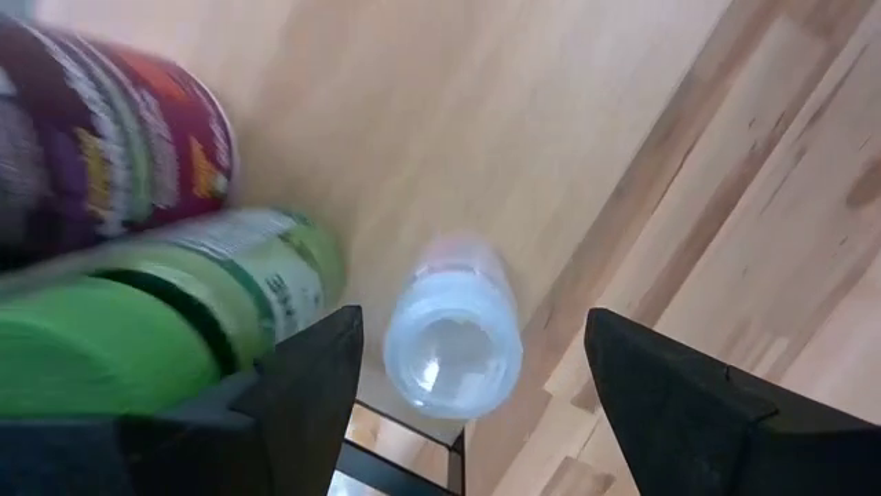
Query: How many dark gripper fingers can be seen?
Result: Two fingers
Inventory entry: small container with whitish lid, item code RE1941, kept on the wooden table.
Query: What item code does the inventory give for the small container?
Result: The item code is RE1941.
Query: What is the depth value of the green bottle at (165, 310)? Give it in centimetres. No need to be exact. Write numbers in words.
Result: Eight centimetres
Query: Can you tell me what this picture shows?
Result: A gripper with two dark fingers is over a small container with a whitish, translucent top on a wooden surface, with a green-capped container and a dark red labelled one lying to the left.
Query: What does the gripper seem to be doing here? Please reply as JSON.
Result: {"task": "reaching to grasp a small container with a whitish top"}
Query: In the camera on the hand, the green bottle at (165, 310) is how much up or down from the gripper center line? Give it in centimetres. No need to be exact. Write numbers in words.
Result: Up two centimetres
